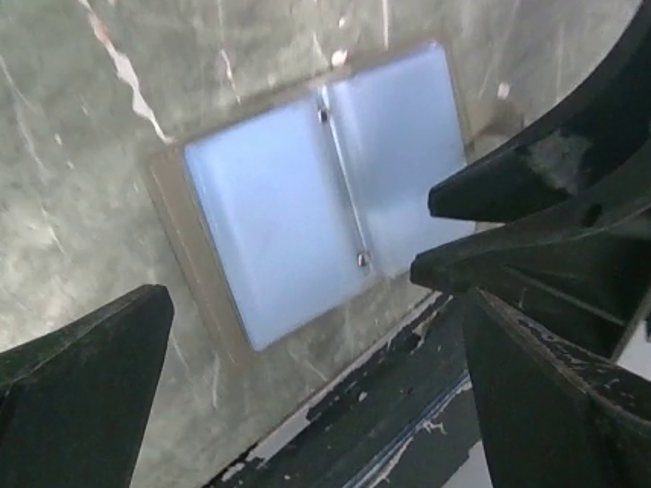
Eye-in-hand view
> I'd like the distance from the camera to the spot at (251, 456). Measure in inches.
11.1 in
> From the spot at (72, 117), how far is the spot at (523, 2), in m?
0.234 m
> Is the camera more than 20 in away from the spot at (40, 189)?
No
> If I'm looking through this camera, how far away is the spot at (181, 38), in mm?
218 mm
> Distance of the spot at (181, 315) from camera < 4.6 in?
No
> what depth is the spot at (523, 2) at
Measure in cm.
30.8 cm
